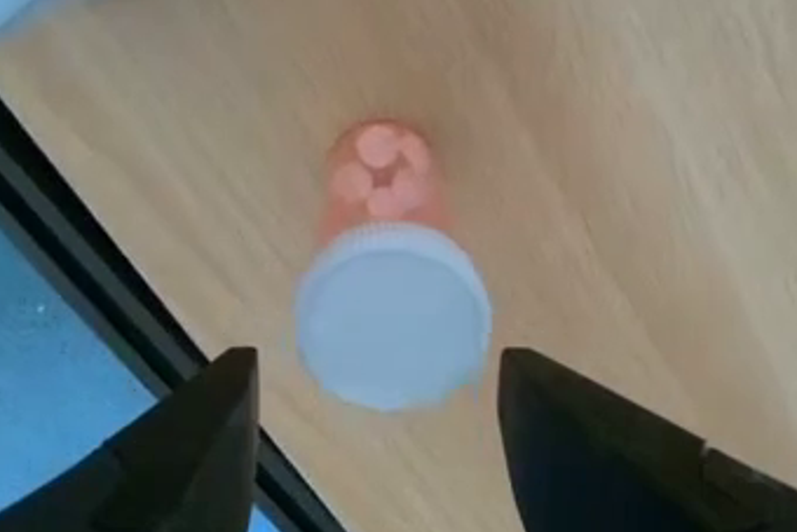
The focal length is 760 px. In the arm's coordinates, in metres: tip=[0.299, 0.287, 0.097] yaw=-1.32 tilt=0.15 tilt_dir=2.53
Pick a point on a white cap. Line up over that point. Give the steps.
White cap: pixel (394, 298)
Going straight down, the gripper lands at: (397, 377)
Offset right in the picture ~ -0.001 m
Offset up in the picture ~ 0.016 m
Picture right, in the arm's axes = (cos(yaw), sin(yaw)) = (cos(-1.32), sin(-1.32)) = (0.248, -0.969)
Picture up, in the arm's axes = (-sin(yaw), cos(yaw)) = (0.969, 0.248)
Move = offset right * picture right + offset up * picture up = -0.001 * (0.248, -0.969) + 0.016 * (0.969, 0.248) = (0.015, 0.005) m
New position = tip + move = (0.299, 0.287) + (0.015, 0.005) = (0.314, 0.292) m
Length of the move = sqrt(0.015**2 + 0.005**2) = 0.016 m
Lined up to begin with (within 0.02 m)? 0.016 < 0.02, so yes
